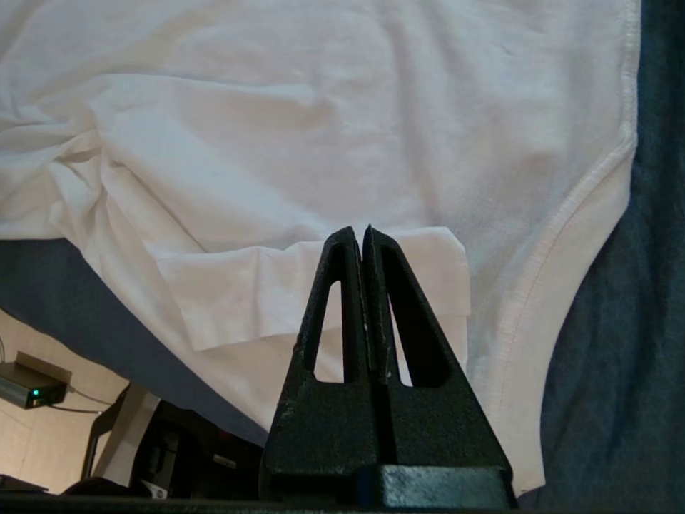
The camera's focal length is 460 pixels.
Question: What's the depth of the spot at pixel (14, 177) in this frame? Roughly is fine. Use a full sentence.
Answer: The depth of the spot at pixel (14, 177) is 15 in.

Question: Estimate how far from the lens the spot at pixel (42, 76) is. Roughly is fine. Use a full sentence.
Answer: From the viewpoint of this photo, the spot at pixel (42, 76) is 16 in away.

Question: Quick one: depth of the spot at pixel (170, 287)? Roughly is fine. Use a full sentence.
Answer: The distance from the camera to the spot at pixel (170, 287) is 13 in.

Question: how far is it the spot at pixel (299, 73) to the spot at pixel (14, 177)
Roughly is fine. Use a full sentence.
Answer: In the real scene, the spot at pixel (299, 73) and the spot at pixel (14, 177) are separated by 11 in, point to point.

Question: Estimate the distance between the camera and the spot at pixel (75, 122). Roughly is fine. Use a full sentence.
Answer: Looking through the camera, the spot at pixel (75, 122) is about 15 in away.

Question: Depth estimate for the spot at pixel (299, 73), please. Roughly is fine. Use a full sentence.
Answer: The distance between the camera and the spot at pixel (299, 73) comes out to 13 in.

